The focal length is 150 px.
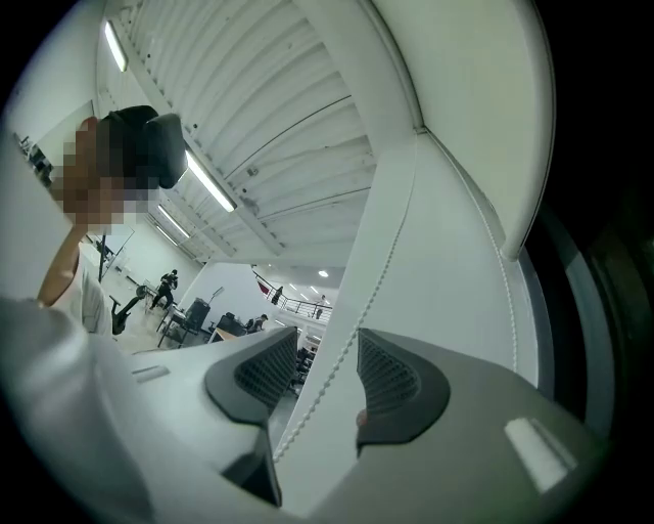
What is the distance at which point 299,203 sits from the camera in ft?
5.087

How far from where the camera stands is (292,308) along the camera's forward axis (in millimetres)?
4822

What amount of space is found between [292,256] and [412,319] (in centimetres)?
211.9

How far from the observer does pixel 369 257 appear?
0.698 feet

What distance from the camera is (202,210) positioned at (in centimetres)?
235.2

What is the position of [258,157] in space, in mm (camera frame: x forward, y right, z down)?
(1240, -653, -954)

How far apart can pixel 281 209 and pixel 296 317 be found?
392.4 centimetres

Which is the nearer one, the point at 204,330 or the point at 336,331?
the point at 336,331

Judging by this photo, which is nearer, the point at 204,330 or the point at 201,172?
the point at 201,172

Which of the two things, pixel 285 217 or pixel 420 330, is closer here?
pixel 420 330

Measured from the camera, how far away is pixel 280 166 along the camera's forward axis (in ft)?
4.147

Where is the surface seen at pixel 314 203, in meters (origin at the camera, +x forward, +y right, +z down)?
(1.484, -0.126, -0.544)

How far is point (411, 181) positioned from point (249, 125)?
1.459 m

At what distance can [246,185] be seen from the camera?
1580 mm

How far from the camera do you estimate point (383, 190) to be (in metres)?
0.314

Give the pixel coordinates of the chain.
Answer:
[339,360]

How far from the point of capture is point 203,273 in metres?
3.455

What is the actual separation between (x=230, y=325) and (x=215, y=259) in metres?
1.838
